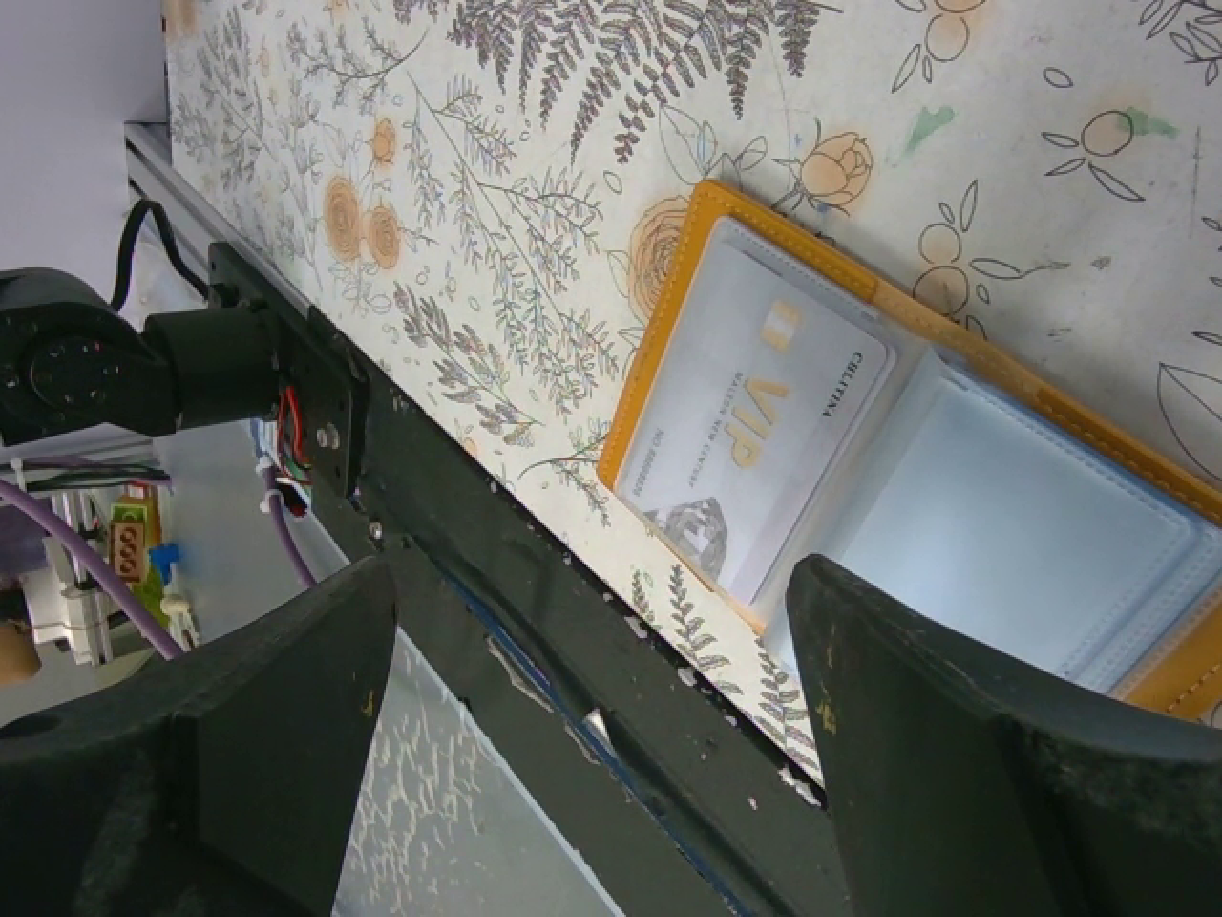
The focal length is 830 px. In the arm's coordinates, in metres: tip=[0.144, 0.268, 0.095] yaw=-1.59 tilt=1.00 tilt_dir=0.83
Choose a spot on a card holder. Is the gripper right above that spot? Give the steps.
Card holder: at (967, 488)
Spot straight below the gripper: (840, 483)
Offset right in the picture ≈ 0.030 m
Offset up in the picture ≈ 0.007 m
Picture right, in the arm's axes = (cos(yaw), sin(yaw)) = (cos(-1.59), sin(-1.59)) = (-0.019, -1.000)
Picture up, in the arm's axes = (-sin(yaw), cos(yaw)) = (1.000, -0.019)
Move = offset right × picture right + offset up × picture up = 0.030 × (-0.019, -1.000) + 0.007 × (1.000, -0.019) = (0.006, -0.030) m
Goal = tip + move = (0.144, 0.268) + (0.006, -0.030) = (0.150, 0.238) m
Length of the move = √(0.006² + (-0.030)²) = 0.031 m
Lined up (within 0.02 m)? 0.031 ≥ 0.02, so no
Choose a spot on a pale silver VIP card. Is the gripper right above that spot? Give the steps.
Pale silver VIP card: at (770, 373)
Spot straight below the gripper: (840, 483)
Offset right in the picture ≈ -0.022 m
Offset up in the picture ≈ 0.024 m
Picture right, in the arm's axes = (cos(yaw), sin(yaw)) = (cos(-1.59), sin(-1.59)) = (-0.019, -1.000)
Picture up, in the arm's axes = (-sin(yaw), cos(yaw)) = (1.000, -0.019)
Move = offset right × picture right + offset up × picture up = -0.022 × (-0.019, -1.000) + 0.024 × (1.000, -0.019) = (0.024, 0.022) m
Goal = tip + move = (0.144, 0.268) + (0.024, 0.022) = (0.168, 0.290) m
Length of the move = √(0.024² + 0.022²) = 0.033 m
Lined up (within 0.02 m)? 0.033 ≥ 0.02, so no
